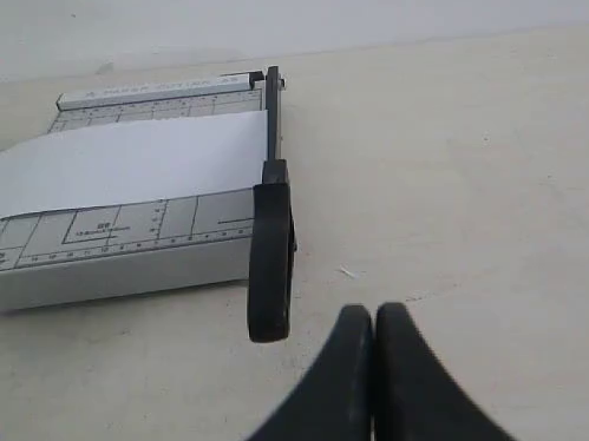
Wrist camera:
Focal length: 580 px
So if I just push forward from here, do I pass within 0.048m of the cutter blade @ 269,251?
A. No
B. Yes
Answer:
A. No
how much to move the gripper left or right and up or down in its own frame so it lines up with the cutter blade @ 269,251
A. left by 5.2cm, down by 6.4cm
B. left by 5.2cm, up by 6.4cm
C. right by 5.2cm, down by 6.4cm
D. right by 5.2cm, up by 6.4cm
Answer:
A. left by 5.2cm, down by 6.4cm
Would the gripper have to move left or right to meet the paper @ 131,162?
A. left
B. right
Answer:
A. left
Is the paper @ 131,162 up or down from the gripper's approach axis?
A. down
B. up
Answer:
A. down
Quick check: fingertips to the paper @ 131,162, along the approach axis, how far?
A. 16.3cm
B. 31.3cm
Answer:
B. 31.3cm
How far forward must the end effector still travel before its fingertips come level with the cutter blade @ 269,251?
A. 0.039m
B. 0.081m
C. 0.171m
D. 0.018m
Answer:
C. 0.171m
